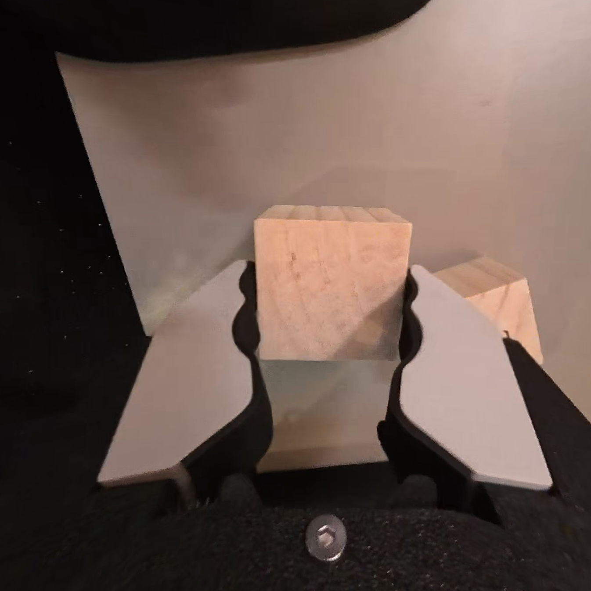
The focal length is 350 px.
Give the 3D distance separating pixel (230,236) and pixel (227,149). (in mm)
37
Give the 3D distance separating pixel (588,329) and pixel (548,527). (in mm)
162
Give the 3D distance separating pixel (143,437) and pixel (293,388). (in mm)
127
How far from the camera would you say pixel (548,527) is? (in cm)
5.1
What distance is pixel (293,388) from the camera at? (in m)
0.191
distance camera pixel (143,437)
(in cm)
7.0
